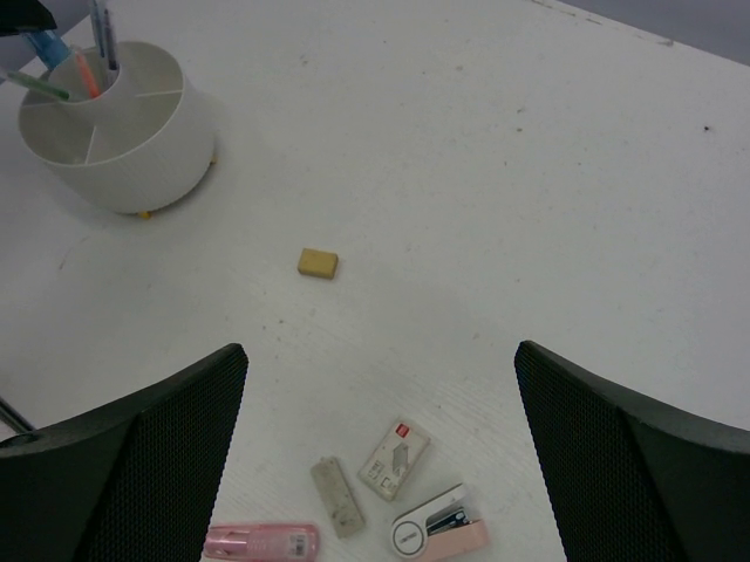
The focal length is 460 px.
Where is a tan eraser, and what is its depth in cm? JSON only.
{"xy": [318, 262], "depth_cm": 41.6}
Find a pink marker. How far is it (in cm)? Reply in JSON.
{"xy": [261, 542], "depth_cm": 33.0}
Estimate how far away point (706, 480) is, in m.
0.061
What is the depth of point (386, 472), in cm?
33.9
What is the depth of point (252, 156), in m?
0.485
